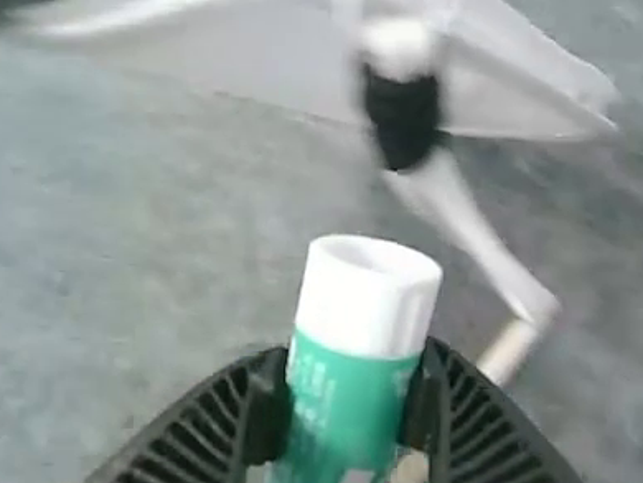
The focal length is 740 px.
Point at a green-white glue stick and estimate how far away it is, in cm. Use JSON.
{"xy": [335, 426], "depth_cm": 12.0}
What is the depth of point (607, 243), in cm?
30.6
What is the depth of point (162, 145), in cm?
37.4
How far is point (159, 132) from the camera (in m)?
0.378
